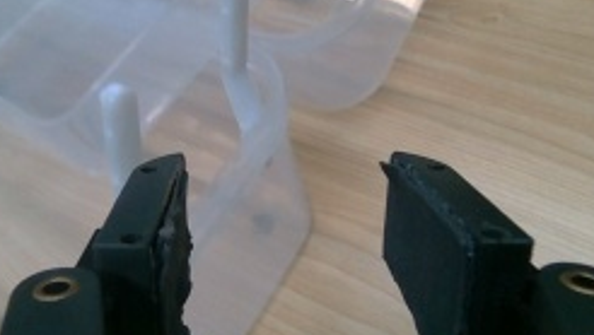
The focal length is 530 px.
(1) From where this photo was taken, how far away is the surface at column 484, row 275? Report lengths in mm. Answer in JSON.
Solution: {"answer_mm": 74}
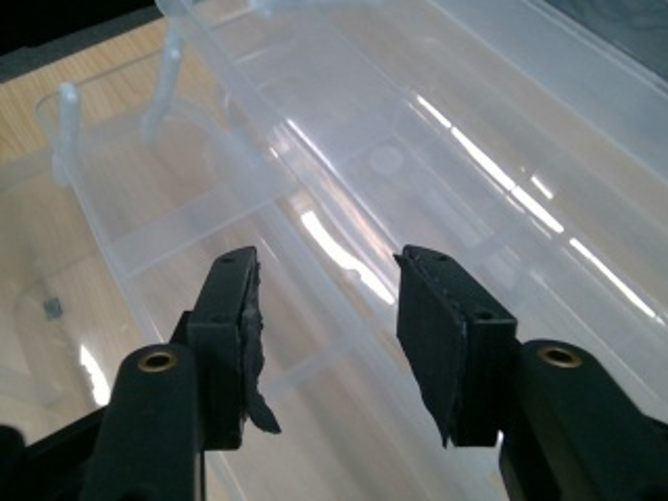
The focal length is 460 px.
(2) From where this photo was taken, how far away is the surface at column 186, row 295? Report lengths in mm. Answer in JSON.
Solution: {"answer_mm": 325}
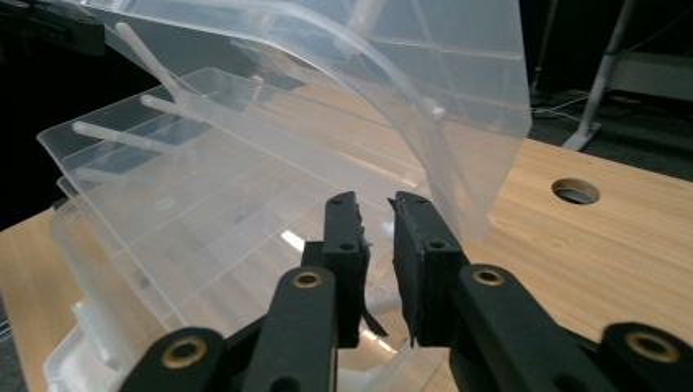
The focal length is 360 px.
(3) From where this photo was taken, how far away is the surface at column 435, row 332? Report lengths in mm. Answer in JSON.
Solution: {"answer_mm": 79}
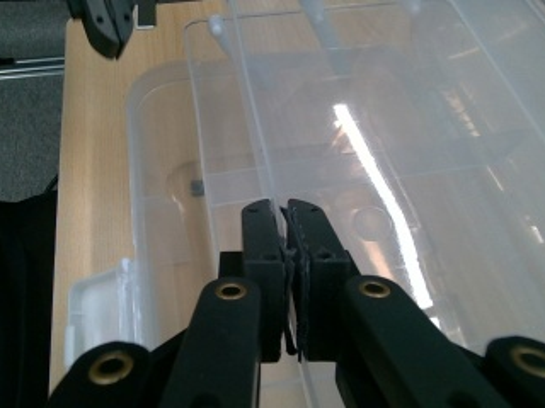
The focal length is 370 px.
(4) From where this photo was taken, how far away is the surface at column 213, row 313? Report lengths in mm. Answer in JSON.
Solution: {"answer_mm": 63}
